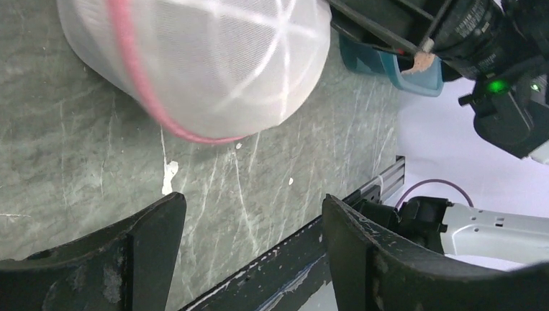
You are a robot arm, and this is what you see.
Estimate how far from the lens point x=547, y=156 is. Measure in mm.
about 296 mm
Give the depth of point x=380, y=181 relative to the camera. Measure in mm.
about 656 mm
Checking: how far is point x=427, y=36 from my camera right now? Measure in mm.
about 218 mm
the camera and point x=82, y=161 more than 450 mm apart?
no
